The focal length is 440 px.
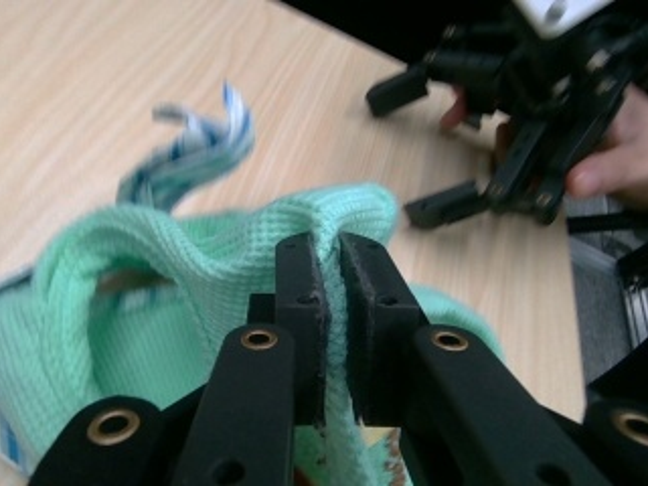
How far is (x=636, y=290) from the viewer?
130.8 cm

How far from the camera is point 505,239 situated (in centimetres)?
28.5

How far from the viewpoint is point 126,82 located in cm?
24.3

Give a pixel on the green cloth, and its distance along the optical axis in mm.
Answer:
[165,294], 173 mm

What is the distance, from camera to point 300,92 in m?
0.295

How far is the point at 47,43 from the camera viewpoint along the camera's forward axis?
9.31 inches

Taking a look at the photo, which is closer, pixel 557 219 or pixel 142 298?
pixel 142 298

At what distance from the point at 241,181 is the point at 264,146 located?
0.104ft

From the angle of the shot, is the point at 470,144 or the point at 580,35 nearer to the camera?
the point at 580,35

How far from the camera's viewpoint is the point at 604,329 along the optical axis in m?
1.184

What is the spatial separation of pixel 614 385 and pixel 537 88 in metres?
0.305

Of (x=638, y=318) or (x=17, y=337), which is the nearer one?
(x=17, y=337)

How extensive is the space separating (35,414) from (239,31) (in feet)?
0.907

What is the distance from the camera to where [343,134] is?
28.6cm

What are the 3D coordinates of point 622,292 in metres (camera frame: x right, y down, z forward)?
(0.829, 0.138, 1.292)

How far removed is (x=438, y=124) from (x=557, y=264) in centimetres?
12.7

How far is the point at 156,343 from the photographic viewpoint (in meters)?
0.169

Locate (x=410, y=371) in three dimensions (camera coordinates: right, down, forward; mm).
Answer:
(14, 22, 75)
